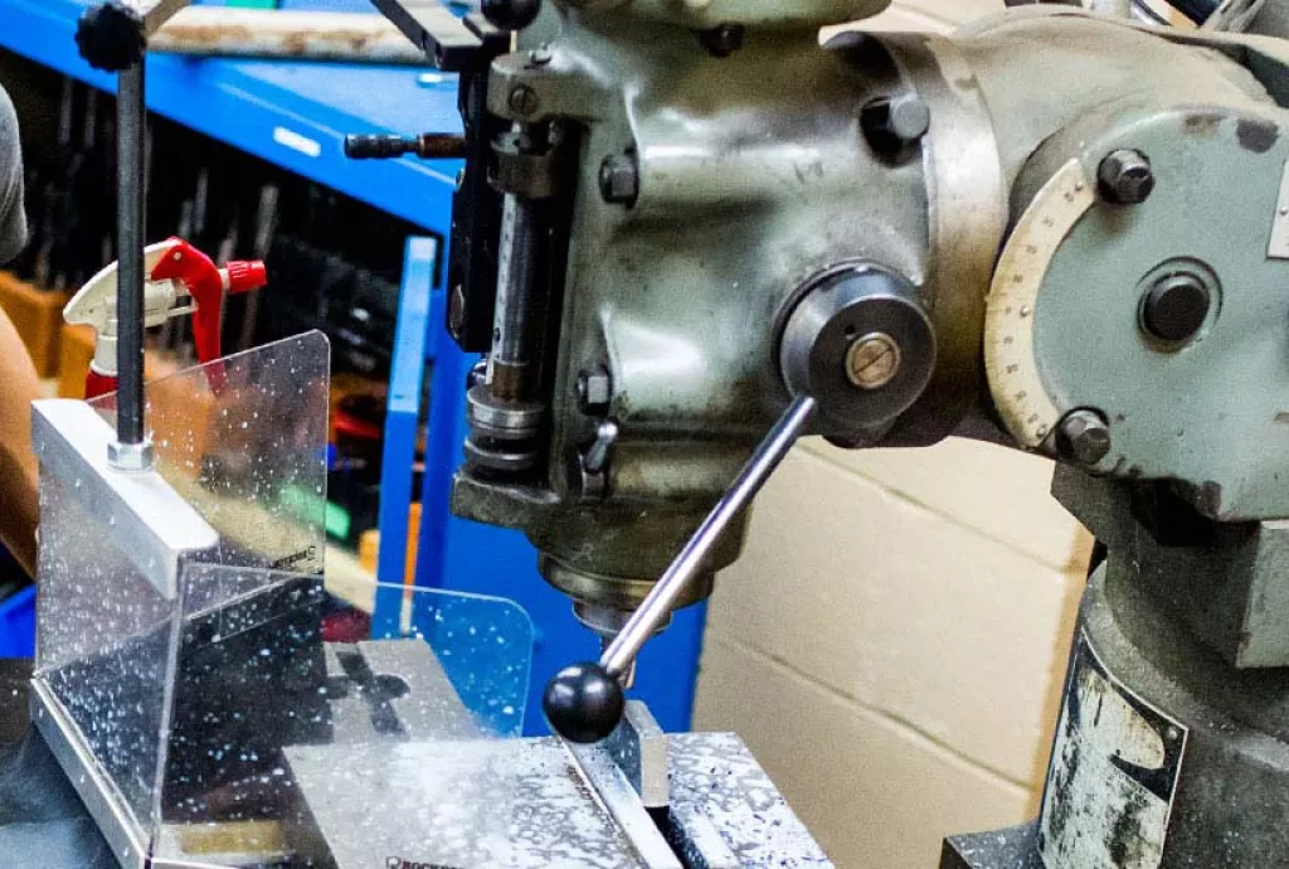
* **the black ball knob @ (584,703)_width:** 0.04 metres
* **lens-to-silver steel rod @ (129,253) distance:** 1.22 metres
